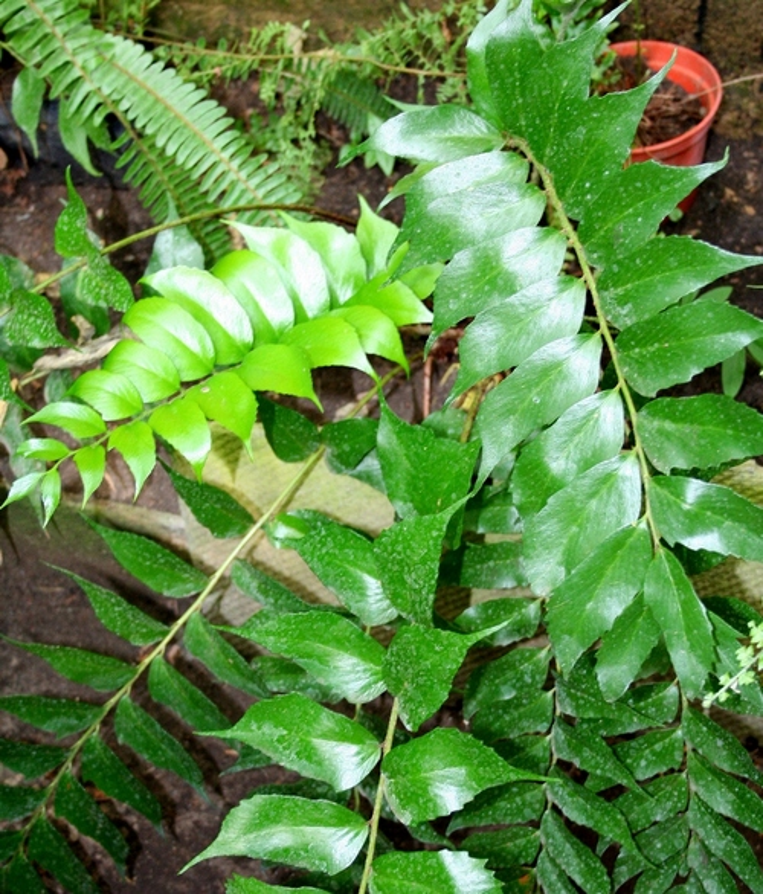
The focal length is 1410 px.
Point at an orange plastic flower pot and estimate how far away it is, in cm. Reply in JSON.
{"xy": [692, 84], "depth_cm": 124.8}
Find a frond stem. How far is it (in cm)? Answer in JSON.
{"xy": [602, 318], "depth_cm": 81.7}
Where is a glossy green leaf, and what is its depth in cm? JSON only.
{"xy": [290, 833], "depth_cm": 79.2}
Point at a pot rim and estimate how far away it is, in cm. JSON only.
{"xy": [698, 72], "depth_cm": 124.3}
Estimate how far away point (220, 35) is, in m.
1.357
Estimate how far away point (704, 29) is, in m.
1.322
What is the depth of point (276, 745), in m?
0.798
